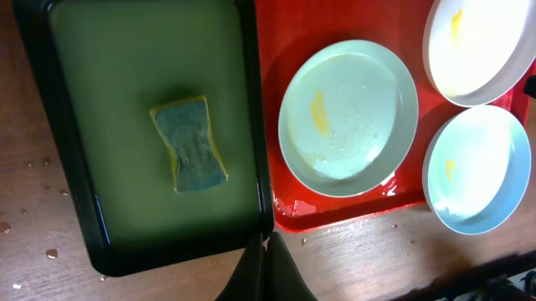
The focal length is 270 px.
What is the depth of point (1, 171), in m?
0.258
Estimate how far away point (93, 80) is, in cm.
25.7
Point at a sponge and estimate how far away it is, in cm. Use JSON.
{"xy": [181, 119], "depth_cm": 26.5}
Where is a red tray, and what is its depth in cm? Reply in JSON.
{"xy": [302, 25], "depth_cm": 29.9}
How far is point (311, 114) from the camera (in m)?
0.324
